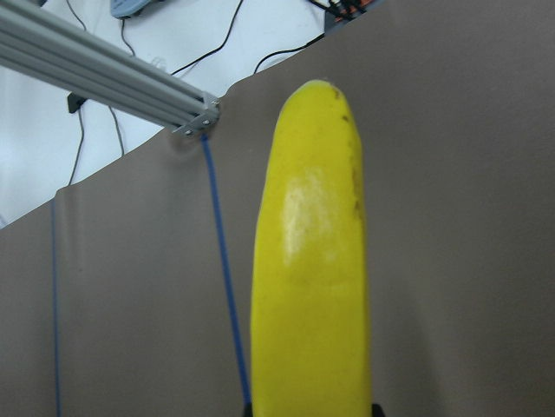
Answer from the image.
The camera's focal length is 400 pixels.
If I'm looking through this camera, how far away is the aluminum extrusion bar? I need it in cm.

34.5 centimeters

